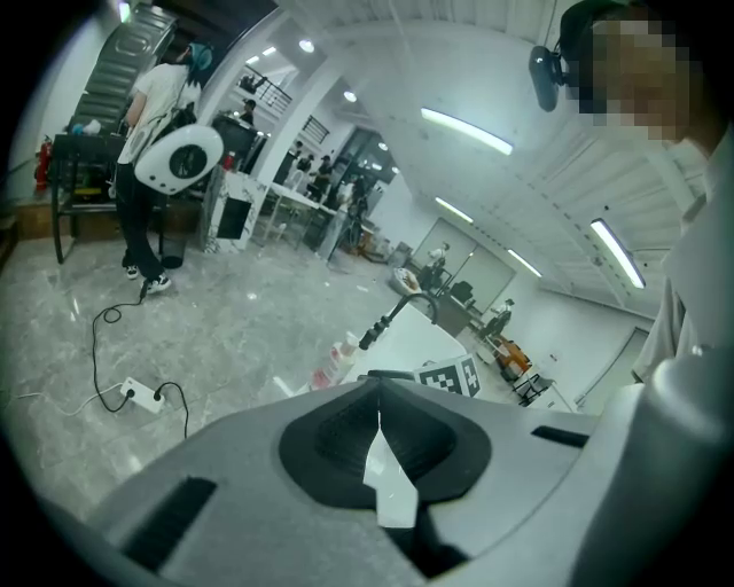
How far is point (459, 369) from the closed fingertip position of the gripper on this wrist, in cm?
14.8

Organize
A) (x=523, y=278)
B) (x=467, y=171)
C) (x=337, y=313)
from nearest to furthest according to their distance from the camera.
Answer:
(x=337, y=313)
(x=467, y=171)
(x=523, y=278)

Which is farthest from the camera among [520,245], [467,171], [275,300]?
[520,245]

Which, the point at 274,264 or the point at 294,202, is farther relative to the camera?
the point at 294,202

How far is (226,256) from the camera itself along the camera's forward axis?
4.933 ft

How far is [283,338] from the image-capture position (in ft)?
3.91

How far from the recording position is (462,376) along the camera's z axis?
19.8 cm

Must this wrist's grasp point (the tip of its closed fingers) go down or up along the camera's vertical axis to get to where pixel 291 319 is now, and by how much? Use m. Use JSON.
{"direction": "down", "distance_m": 0.166}

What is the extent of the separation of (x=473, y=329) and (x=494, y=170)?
4.44 metres

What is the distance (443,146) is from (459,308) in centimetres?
287.3

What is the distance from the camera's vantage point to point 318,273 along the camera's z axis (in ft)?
7.96

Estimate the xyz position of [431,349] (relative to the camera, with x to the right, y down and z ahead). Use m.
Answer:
(0.550, 0.505, 1.493)

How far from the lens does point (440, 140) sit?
90.21 inches

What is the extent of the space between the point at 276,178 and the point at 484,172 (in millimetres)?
3504

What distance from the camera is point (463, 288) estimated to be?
3.68 m

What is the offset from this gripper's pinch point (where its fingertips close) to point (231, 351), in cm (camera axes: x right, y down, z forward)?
(-85.9, 29.7, 74.6)

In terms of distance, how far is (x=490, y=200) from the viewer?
3088 mm

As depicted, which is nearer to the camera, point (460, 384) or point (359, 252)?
point (460, 384)

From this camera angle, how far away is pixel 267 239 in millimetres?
2392

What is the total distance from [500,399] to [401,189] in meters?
6.34

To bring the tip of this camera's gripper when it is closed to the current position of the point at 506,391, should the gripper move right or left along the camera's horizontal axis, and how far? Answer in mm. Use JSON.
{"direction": "right", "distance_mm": 2773}

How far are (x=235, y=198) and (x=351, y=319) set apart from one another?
1735mm

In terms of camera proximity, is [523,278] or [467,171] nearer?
[467,171]

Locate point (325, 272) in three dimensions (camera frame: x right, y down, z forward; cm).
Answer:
(-70.5, -32.9, 258.3)

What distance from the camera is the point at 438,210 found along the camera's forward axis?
5.02 m

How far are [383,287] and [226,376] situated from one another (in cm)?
314.5

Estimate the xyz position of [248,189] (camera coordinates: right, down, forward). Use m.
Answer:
(-1.202, -1.020, 1.335)
